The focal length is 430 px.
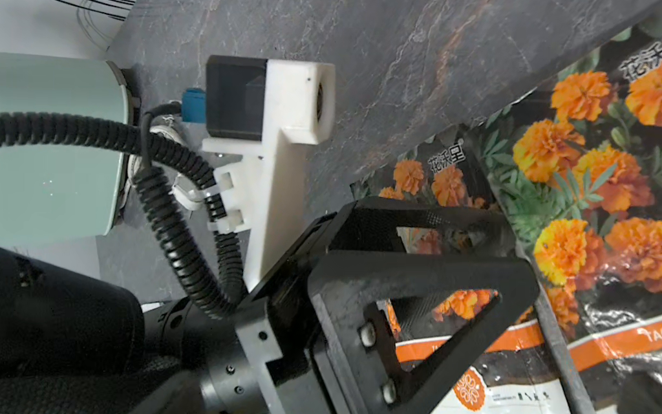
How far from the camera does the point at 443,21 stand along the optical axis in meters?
0.24

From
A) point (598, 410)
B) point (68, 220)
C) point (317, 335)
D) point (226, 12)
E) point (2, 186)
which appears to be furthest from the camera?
point (68, 220)

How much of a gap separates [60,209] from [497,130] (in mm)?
605

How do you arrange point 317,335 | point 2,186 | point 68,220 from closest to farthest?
point 317,335, point 2,186, point 68,220

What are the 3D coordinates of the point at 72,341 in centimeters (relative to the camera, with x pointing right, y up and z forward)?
(-8.4, -4.0, 17.4)

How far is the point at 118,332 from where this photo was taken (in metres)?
0.19

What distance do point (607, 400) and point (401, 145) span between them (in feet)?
0.55

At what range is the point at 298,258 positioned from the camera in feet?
0.61

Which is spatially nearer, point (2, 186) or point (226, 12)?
point (226, 12)

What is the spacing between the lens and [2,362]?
6.19 inches

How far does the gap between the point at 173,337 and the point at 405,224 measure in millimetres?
110

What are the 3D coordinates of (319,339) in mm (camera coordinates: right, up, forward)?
(-2, -42, 163)

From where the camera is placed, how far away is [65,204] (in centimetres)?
64.4

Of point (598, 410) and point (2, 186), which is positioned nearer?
point (598, 410)

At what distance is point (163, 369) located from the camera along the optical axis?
20.1 centimetres

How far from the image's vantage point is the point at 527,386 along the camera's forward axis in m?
0.22

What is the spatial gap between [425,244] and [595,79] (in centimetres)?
12.5

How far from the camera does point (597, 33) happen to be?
172mm

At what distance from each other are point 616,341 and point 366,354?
0.380 feet

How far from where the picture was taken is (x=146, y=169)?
0.16 meters

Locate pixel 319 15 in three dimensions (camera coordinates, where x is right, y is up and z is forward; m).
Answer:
(-0.007, 0.137, 0.323)

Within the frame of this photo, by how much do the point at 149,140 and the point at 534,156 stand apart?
0.17 m
